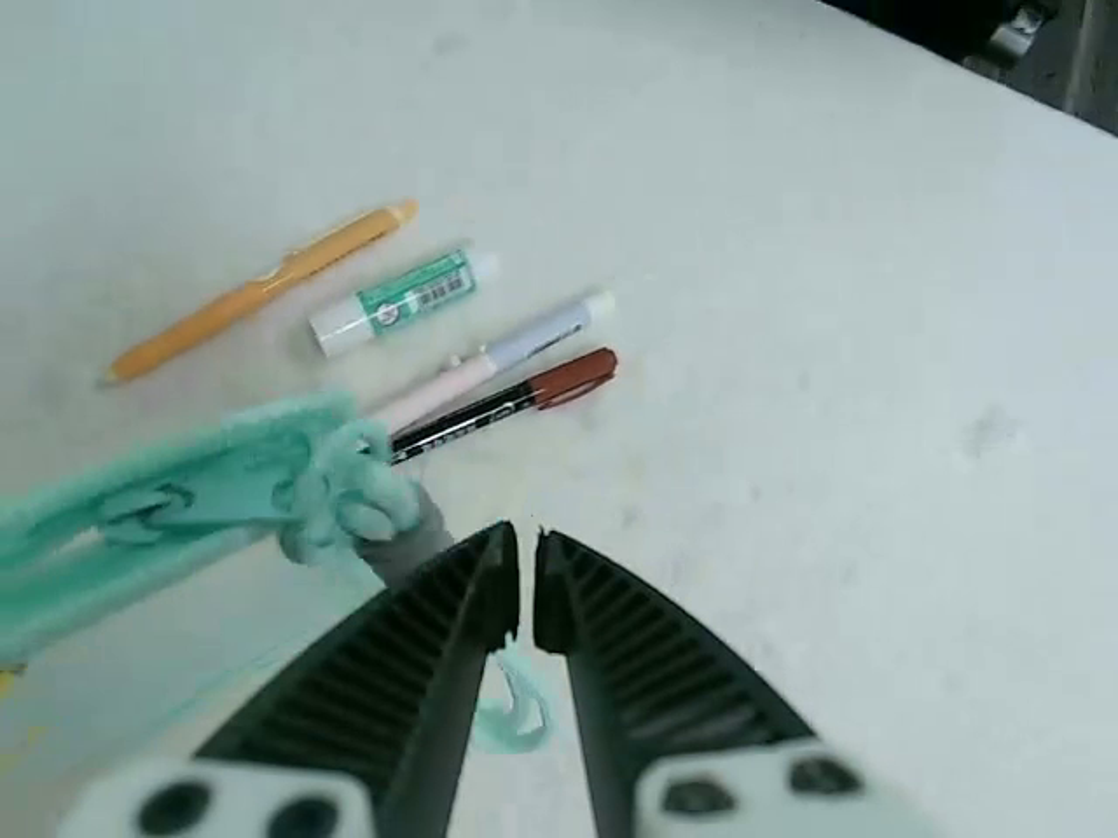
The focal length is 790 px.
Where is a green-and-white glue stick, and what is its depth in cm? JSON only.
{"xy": [404, 297], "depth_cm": 32.6}
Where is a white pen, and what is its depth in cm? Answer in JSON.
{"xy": [505, 348], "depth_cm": 33.7}
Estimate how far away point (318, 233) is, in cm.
34.3
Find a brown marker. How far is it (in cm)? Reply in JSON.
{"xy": [505, 402], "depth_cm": 32.8}
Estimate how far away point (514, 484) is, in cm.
32.7
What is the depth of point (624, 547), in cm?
32.7
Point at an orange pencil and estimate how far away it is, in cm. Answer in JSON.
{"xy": [262, 287], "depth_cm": 32.8}
